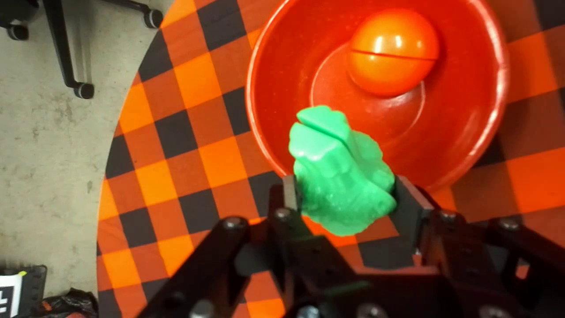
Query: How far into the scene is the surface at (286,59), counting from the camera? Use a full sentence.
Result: The camera is separated from the surface at (286,59) by 25.2 cm.
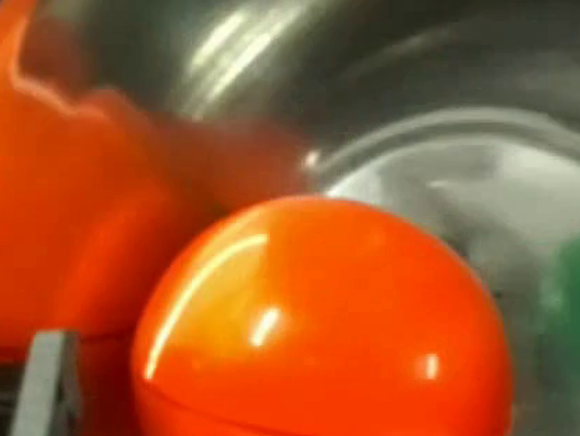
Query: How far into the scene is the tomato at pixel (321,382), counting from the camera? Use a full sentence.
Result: The camera is separated from the tomato at pixel (321,382) by 14.8 cm.
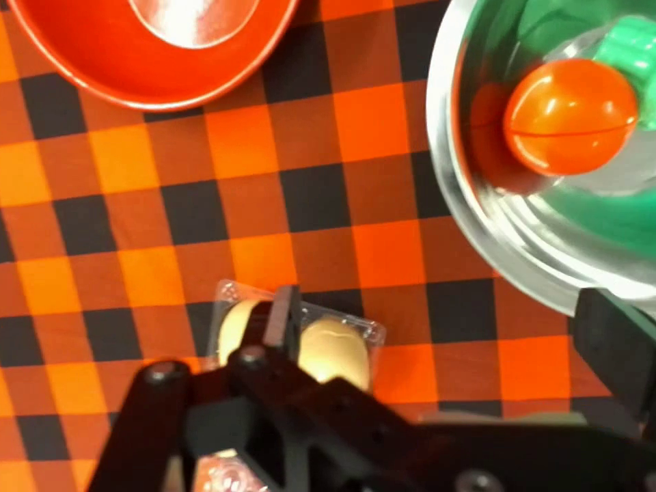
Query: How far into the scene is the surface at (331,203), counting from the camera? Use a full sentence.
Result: The camera is separated from the surface at (331,203) by 30.7 cm.
